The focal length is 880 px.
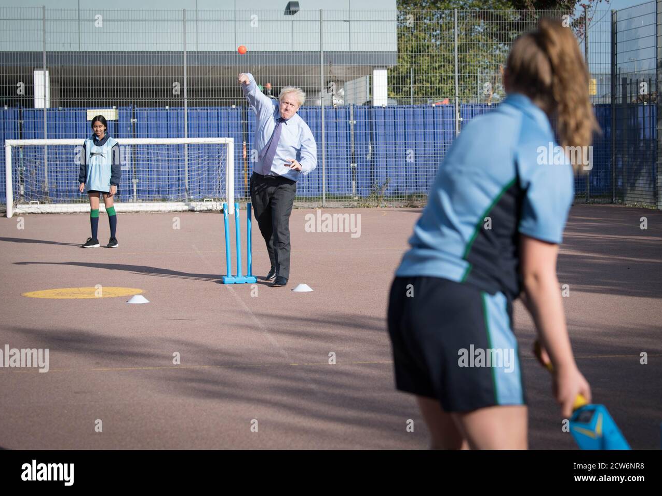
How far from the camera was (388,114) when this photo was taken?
973 inches

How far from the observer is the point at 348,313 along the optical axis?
27.3ft

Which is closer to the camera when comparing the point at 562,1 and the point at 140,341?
the point at 140,341

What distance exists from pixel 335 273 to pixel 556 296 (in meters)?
8.59

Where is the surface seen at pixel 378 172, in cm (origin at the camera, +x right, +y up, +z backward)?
(133, 212, -2467)

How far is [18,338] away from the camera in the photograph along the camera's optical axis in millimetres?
7294

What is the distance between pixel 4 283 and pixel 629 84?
60.6 feet

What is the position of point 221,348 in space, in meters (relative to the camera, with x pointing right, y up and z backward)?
(-0.86, -0.79, -6.86)

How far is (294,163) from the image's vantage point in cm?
977

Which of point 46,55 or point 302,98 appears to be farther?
point 46,55

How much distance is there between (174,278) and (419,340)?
8.56 meters

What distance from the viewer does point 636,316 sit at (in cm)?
805

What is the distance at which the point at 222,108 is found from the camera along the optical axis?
946 inches

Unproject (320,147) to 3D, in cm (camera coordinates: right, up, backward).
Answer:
(-28, 277, -2408)

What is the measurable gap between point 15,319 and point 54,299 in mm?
1178

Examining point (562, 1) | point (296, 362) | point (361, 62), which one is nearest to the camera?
point (296, 362)

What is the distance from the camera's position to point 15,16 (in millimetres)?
23908

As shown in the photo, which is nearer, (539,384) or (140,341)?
(539,384)

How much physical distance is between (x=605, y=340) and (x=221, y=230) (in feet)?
37.9

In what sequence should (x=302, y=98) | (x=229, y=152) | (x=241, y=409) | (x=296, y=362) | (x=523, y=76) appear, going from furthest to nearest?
(x=229, y=152)
(x=302, y=98)
(x=296, y=362)
(x=241, y=409)
(x=523, y=76)

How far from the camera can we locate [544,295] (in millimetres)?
2542

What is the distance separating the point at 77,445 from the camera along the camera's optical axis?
4.52 metres

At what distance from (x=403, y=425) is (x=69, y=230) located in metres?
14.4
